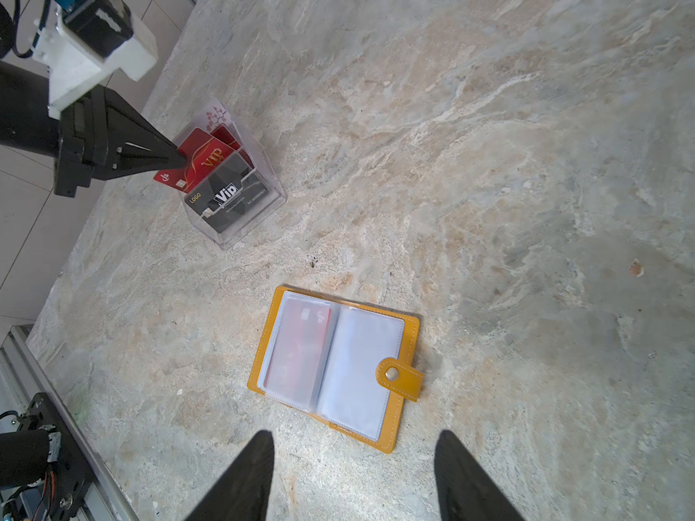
<question>tcp to the red credit card located at (296, 352) along the approach axis, how far
Report lengths in centimeters. Return JSON.</question>
<answer>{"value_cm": 16}</answer>
<question>How far away along the pointing direction is the mustard card holder located at (401, 379) from the gripper fingertips in centimeters? Return JSON.</question>
<answer>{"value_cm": 10}</answer>
<question>Left or right: where is the mustard card holder located at (401, 379) relative to the jaws? Return JSON.</question>
<answer>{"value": "right"}</answer>
